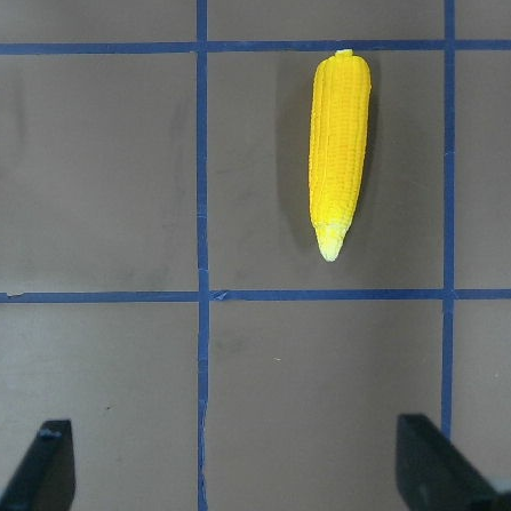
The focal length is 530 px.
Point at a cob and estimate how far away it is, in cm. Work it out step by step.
Position in the image: (338, 134)
Edge pixels: (328, 261), (344, 50)
Size in pixels = sqrt((344 - 328)^2 + (261 - 50)^2) = 212 px
Real size ≈ 18.8 cm
Distance = focal length * real size / size in pixels = 530 * 18.8 / 212 = 47.0 cm
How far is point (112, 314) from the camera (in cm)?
51.6
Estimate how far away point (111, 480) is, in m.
0.52
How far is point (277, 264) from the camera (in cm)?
51.4
